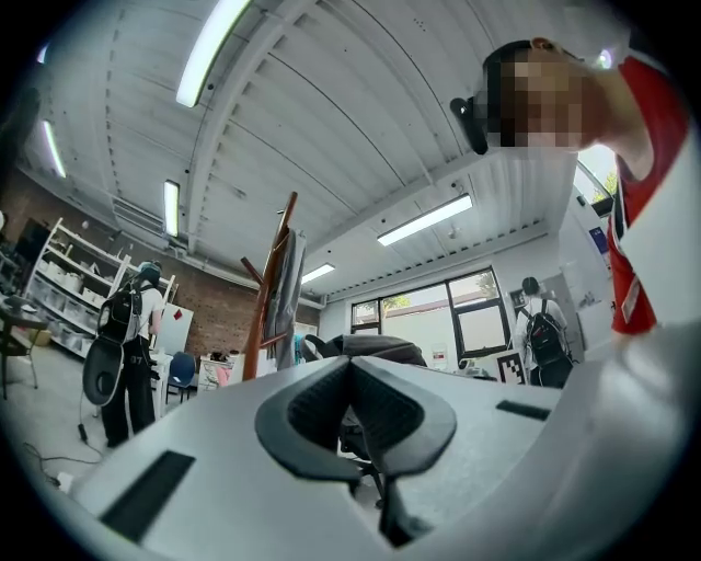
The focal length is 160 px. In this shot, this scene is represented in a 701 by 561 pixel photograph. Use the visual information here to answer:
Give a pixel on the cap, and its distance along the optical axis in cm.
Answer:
(378, 346), 22.1 cm

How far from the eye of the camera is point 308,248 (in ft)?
9.79

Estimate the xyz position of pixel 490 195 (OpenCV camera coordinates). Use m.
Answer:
(1.893, -1.142, 1.712)

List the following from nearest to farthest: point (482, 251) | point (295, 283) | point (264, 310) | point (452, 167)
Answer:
point (264, 310) < point (295, 283) < point (452, 167) < point (482, 251)

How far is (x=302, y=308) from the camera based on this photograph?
15.234ft

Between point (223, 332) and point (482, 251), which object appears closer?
point (482, 251)

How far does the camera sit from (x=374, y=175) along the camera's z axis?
1697mm

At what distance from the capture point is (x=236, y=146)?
1.27 m

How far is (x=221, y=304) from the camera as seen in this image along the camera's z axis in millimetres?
3221

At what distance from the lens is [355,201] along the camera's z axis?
2.03 metres

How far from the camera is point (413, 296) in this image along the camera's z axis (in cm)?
361.8

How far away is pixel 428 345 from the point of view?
3.04 metres

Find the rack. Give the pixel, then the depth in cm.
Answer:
(269, 284), 45.0 cm

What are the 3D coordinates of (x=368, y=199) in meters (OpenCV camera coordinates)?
(0.228, -1.031, 2.014)

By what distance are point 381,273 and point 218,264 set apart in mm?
3795

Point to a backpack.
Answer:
(123, 339)

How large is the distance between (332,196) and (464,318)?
10.509ft

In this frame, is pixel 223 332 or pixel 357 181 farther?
pixel 223 332

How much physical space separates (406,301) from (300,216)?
285.2cm

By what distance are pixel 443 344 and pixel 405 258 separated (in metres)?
1.87
